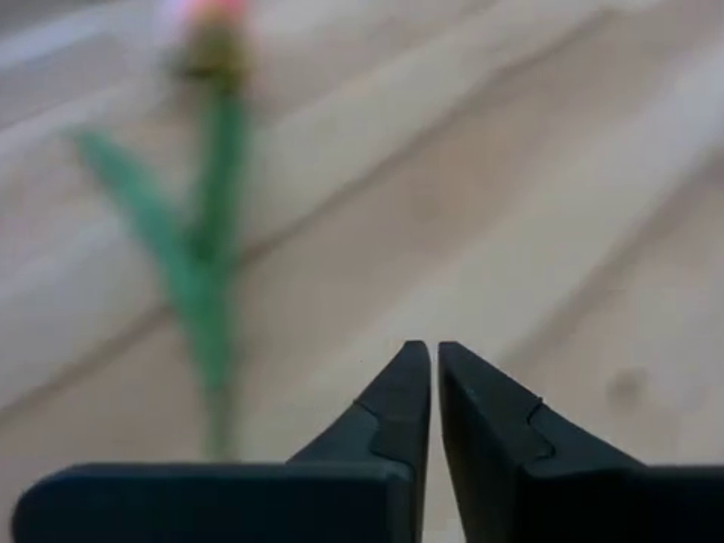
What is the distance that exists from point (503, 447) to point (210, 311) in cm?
13.0

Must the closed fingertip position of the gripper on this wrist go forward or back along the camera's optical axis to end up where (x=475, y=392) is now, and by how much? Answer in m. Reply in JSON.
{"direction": "back", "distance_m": 0.031}

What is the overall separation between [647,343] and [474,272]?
0.09 m

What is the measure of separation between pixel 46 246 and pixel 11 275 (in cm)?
1.3

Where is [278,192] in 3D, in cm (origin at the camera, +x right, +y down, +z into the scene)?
(-3.2, -3.1, 19.3)

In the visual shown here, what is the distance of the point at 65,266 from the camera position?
0.555 ft

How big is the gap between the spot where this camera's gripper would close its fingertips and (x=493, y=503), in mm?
45

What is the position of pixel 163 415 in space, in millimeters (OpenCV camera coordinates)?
(-65, 48, 164)

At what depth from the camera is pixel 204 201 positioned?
0.18 metres

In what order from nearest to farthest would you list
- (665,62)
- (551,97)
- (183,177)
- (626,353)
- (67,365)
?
(67,365), (183,177), (626,353), (551,97), (665,62)

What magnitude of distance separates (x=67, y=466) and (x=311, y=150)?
139mm

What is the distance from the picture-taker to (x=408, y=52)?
8.82 inches

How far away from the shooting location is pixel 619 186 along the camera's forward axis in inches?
9.19

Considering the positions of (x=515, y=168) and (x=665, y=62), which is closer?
(x=515, y=168)

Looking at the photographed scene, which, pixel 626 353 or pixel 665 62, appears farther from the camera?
pixel 665 62

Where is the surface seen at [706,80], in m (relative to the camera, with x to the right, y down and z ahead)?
(0.199, -0.110, 0.268)

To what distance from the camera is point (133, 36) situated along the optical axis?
19.5 centimetres

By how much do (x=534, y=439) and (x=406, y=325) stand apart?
0.13m

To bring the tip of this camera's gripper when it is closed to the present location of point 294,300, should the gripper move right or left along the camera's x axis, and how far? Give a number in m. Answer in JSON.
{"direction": "left", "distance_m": 0.041}

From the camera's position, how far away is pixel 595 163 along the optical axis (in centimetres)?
23.3

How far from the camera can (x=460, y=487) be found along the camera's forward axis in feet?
0.27

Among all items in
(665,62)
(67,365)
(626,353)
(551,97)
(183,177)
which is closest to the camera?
(67,365)

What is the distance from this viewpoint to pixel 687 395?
213mm

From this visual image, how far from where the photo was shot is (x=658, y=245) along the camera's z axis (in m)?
0.23

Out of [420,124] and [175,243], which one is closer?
[175,243]

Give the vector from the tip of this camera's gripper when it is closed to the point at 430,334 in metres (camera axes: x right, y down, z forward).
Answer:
(0.011, 0.005, 0.084)
